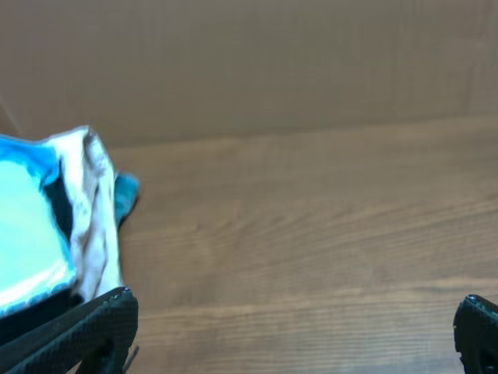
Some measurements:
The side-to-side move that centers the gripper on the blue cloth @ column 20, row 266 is 7.4 inches to the left.
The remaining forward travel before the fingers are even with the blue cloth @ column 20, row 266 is 4.2 inches.
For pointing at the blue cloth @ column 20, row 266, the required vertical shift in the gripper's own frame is down.
